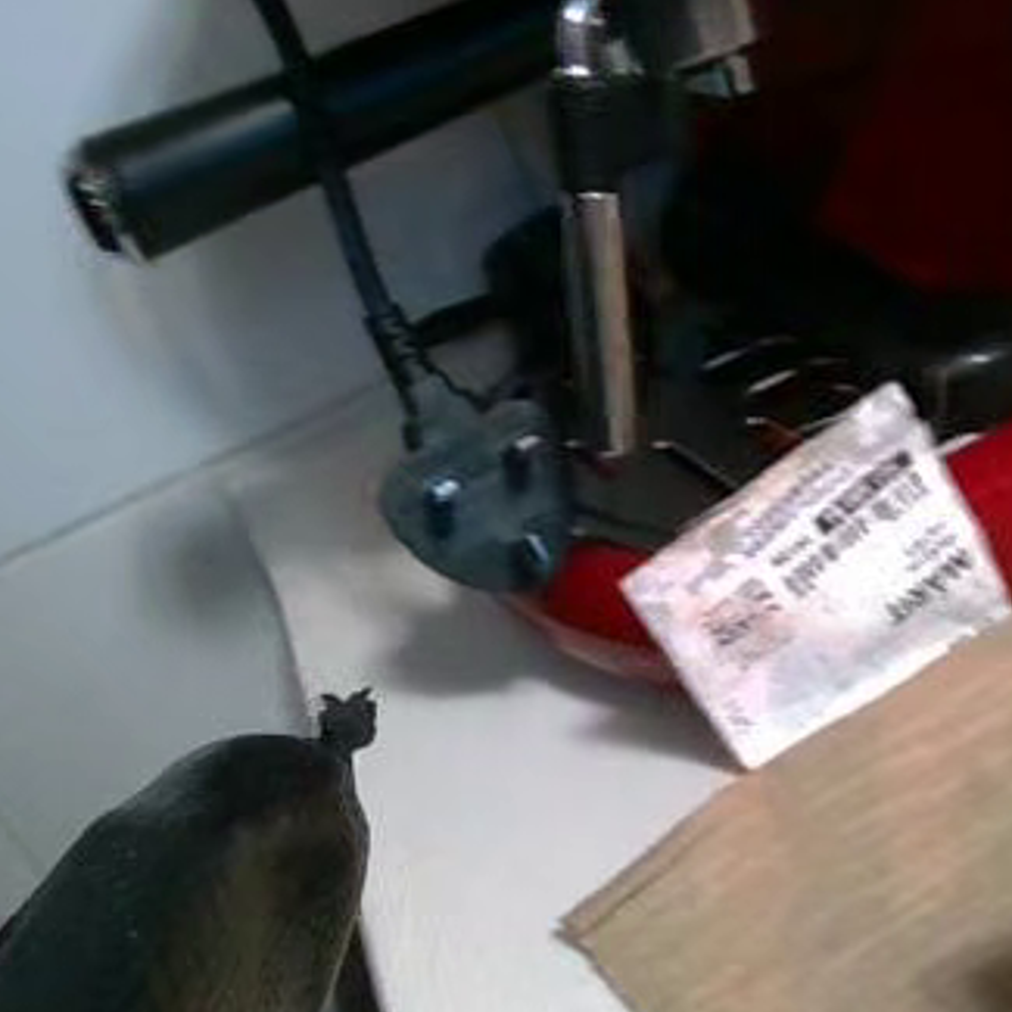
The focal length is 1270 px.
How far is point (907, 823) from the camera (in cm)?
25.7
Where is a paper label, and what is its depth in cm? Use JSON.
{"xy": [842, 571], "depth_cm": 26.4}
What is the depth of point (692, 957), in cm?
25.0
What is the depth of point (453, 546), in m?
0.289
